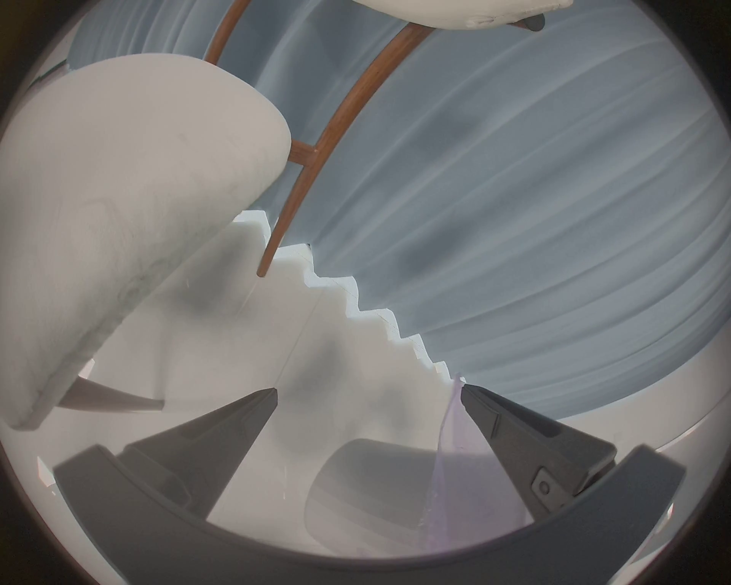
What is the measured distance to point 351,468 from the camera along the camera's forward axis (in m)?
0.455

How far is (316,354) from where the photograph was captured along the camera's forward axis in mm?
562

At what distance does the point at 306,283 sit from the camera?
64.1 cm

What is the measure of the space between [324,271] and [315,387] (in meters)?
0.353

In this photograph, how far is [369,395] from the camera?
615 millimetres

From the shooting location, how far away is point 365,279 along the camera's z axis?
27.35 inches

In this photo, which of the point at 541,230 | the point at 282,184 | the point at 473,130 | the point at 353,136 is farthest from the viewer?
the point at 282,184

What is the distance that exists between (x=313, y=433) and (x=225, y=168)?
0.577 meters

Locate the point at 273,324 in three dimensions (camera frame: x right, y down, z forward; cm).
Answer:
(-25.4, 8.6, 51.4)

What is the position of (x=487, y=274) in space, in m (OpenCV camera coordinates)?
(0.359, -0.054, 0.515)

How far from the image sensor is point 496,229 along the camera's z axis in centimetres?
37.7

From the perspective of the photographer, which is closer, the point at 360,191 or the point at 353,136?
the point at 353,136

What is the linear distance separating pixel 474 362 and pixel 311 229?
871 mm

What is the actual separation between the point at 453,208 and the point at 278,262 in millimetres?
533

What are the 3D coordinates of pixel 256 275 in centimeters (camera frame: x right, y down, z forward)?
(-31.9, -5.3, 53.4)

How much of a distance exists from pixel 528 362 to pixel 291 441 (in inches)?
37.60

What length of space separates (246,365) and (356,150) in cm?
55.7

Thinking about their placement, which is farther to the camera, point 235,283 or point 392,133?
point 235,283

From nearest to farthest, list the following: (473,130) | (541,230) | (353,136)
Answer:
1. (473,130)
2. (353,136)
3. (541,230)

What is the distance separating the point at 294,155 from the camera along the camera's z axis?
0.235 metres

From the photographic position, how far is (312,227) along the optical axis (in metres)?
0.574

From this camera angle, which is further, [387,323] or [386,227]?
[387,323]

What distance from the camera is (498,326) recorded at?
2.034 ft
